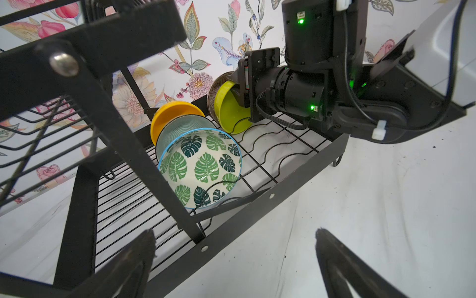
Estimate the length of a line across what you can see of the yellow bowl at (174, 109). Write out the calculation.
Real span ≈ 9.0 cm
Opposite edges: (150, 130), (194, 104)
Apparent span = √((194 - 150)² + (130 - 104)²) = 51 px
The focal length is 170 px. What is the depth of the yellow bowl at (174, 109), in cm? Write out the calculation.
Distance = focal length × real span / apparent span = 170 × 9.0 / 51 = 30.0 cm
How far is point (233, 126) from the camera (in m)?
0.369
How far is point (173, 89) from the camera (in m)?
0.500
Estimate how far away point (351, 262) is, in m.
0.069
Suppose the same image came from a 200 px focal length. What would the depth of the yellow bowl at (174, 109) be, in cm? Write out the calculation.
Distance = focal length × real span / apparent span = 200 × 9.0 / 51 = 35.3 cm
